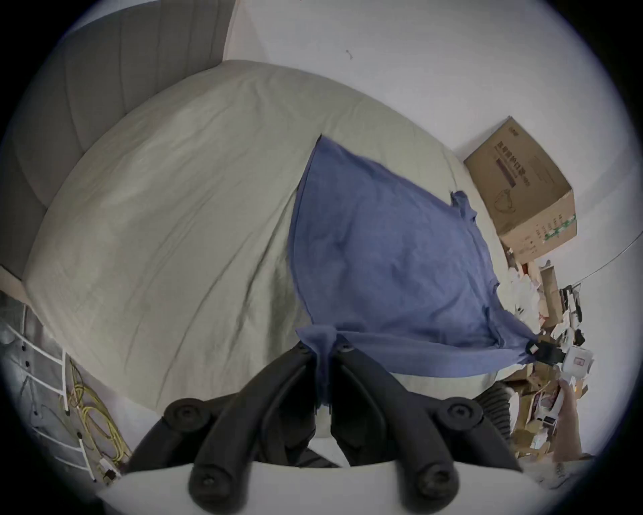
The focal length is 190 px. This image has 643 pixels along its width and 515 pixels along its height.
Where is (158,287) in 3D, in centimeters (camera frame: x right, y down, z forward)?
(-18.9, 3.4, 16.7)

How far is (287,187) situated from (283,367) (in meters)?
0.264

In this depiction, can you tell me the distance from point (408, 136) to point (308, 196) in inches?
24.45

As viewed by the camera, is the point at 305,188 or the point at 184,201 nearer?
the point at 184,201

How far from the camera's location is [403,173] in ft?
1.435

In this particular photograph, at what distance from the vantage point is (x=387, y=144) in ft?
1.583

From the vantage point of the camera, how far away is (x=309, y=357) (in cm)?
8.4

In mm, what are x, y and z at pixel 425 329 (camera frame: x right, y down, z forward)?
(170, 118, 270)

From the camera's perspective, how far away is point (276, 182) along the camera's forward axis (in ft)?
0.913

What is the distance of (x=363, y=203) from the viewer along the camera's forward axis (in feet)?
1.077

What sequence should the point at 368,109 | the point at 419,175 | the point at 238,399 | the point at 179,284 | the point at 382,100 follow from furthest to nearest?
the point at 382,100
the point at 368,109
the point at 419,175
the point at 179,284
the point at 238,399

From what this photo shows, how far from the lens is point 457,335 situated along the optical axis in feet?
0.962

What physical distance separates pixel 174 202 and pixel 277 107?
0.360m

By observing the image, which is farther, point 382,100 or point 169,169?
point 382,100

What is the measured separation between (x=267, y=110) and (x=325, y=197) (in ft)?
0.992

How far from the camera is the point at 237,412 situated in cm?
4.5

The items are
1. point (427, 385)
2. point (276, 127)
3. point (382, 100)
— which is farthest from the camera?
point (382, 100)

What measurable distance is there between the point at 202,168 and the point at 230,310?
0.226 m

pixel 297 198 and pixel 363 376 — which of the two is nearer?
pixel 363 376

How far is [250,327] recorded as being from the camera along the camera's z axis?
0.193m

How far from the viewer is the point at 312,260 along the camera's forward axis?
9.86 inches

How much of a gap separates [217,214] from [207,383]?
0.679 ft

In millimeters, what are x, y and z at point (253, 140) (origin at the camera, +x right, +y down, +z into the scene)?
(-130, -223, 301)
